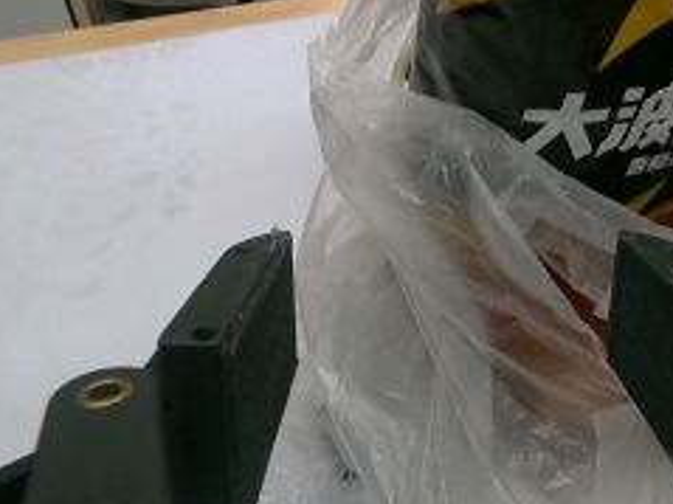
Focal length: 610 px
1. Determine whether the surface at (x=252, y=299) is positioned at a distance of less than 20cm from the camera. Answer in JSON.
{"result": true}
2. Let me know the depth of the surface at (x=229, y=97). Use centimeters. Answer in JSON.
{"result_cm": 36.3}
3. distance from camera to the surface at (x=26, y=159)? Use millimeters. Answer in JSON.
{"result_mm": 325}
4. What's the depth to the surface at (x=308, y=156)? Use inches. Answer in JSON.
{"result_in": 12.6}
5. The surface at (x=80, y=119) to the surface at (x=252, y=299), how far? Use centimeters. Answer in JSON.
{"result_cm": 30.7}
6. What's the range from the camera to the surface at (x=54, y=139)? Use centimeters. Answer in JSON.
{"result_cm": 33.7}
